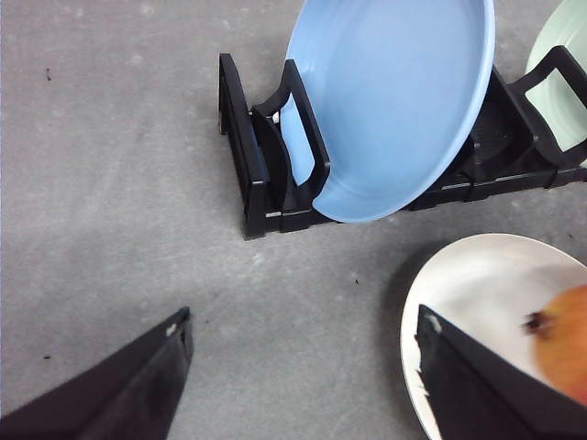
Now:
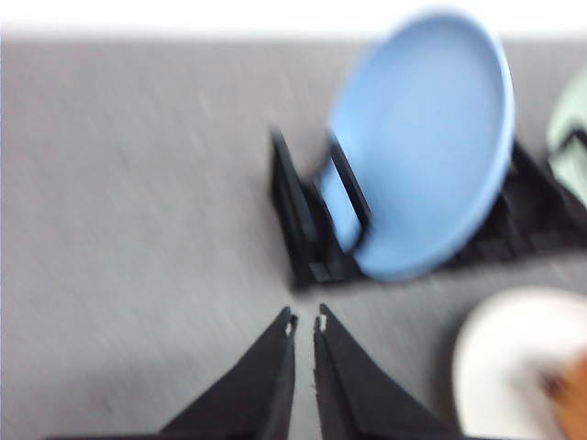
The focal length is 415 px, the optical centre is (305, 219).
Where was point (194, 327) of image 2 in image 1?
[139, 277]
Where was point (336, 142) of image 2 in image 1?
[294, 67]
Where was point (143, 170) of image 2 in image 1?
[74, 93]
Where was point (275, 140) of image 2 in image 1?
[223, 65]
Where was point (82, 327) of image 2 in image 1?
[14, 279]
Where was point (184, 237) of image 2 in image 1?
[125, 175]
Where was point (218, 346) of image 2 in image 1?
[165, 296]
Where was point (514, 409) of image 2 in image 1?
hidden
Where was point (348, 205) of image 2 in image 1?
[305, 143]
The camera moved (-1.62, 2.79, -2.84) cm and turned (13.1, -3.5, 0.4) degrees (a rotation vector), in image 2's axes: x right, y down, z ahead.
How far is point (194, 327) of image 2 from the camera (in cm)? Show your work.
In image 1: (139, 277)
Lens distortion: small
With the camera's turn undone = (139, 277) rotated by (-13.1, 3.5, -0.4) degrees = (160, 377)
Parallax in y = 377 − 327 = 50 px
Pixels from centre = 377 − 219 = 158 px
Depth = (focal length × move down − pixels from centre × move ahead) ÷ parallax = (415 × 2.79 − 158 × (-2.84)) ÷ 50 = (1157.85 − (-448.72)) ÷ 50 = 1606.57 ÷ 50 = 32.1 cm
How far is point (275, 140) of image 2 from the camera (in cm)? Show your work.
In image 1: (223, 65)
Lens distortion: small
With the camera's turn undone = (223, 65) rotated by (-13.1, 3.5, -0.4) degrees = (252, 168)
Parallax in y = 168 − 140 = 28 px
Pixels from centre = 168 − 219 = -51 px
Depth = (focal length × move down − pixels from centre × move ahead) ÷ parallax = (415 × 2.79 − (-51) × (-2.84)) ÷ 28 = (1157.85 − 144.84) ÷ 28 = 1013.01 ÷ 28 = 36.2 cm
